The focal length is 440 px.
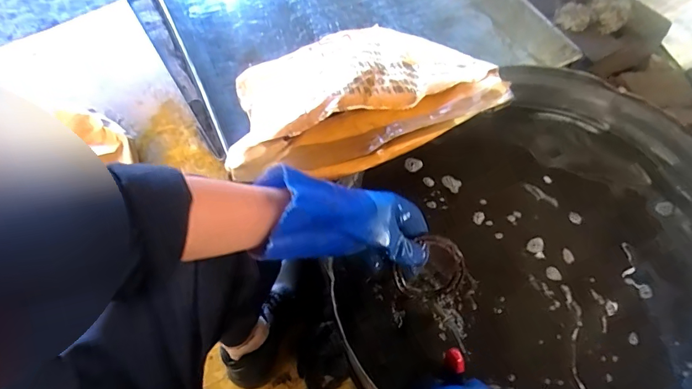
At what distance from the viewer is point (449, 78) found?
0.601 metres

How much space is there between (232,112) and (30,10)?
90.7cm

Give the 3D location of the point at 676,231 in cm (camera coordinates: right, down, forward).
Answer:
(47.5, 5.4, 62.6)

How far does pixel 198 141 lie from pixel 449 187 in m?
0.680

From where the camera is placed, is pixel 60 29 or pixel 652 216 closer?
pixel 652 216

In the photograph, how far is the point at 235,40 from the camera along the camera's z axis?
1096 millimetres

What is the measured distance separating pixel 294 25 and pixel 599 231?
81.6 centimetres

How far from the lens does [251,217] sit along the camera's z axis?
16.49 inches

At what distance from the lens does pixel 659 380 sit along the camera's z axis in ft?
1.757

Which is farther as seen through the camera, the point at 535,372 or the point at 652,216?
the point at 652,216

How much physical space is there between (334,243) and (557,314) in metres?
0.321

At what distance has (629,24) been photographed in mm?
1045

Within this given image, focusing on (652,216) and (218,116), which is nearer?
(652,216)

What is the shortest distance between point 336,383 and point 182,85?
33.20 inches

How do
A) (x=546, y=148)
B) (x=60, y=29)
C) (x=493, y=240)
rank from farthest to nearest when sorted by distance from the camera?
(x=60, y=29) → (x=546, y=148) → (x=493, y=240)

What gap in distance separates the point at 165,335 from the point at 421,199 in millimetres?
396

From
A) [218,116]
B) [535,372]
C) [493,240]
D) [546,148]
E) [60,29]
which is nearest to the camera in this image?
[535,372]

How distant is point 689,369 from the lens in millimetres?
544

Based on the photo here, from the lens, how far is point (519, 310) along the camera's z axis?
0.576 metres

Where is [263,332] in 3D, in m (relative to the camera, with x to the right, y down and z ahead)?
(-0.142, 0.239, 0.751)

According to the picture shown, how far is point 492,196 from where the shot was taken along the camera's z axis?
25.99 inches

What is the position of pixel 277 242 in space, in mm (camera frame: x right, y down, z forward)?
(-67, 47, 427)

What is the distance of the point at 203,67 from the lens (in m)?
1.027
